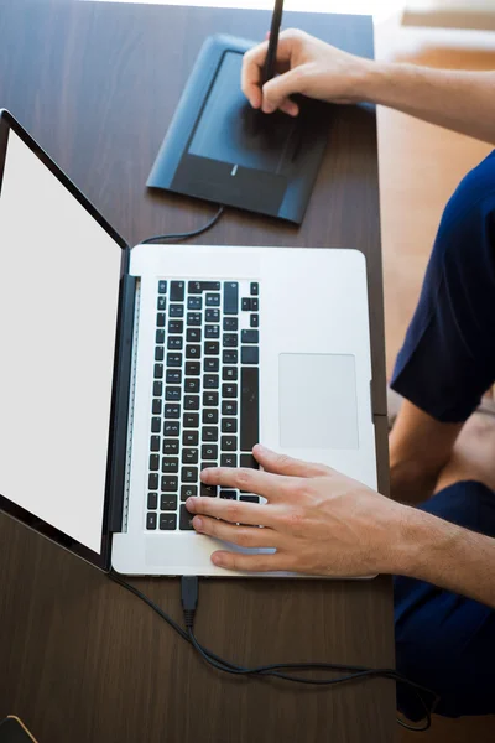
**The cable connector or the black graphics tablet, farther from camera?
1. the black graphics tablet
2. the cable connector**
1

**Distance from the laptop hinge at [121, 405] to the laptop keyboard at [201, 394]?
1. 86 millimetres
2. 30 millimetres
3. 51 millimetres
4. 145 millimetres**
1

**Does the laptop hinge lie beyond 2500 millimetres of the camera?
1. Yes
2. No**
2

**I need the actual distance from the keyboard key at [249, 408] to the black graphics tablet at [239, 143], not the on-screen one.
1. 623 millimetres
2. 326 millimetres**
2

**What is the depth value of the laptop keyboard?
1. 7390 millimetres
2. 1102 millimetres
3. 2078 millimetres
4. 3919 millimetres**
2

